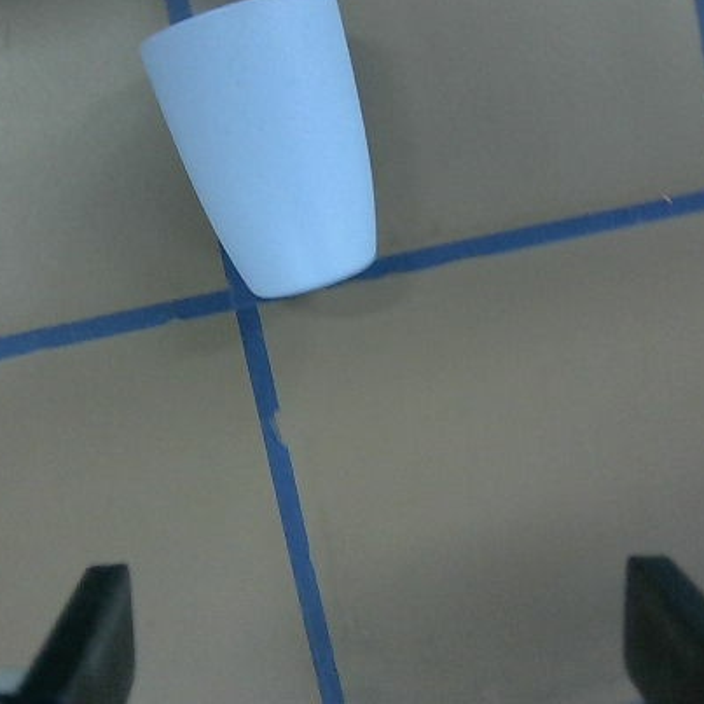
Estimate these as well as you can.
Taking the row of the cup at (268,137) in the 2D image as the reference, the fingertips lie below it.
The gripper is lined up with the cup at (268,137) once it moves 2.9 cm to the left and 9.7 cm up.
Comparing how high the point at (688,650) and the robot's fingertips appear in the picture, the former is lower.
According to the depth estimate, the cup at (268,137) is 29.0 cm from the camera.
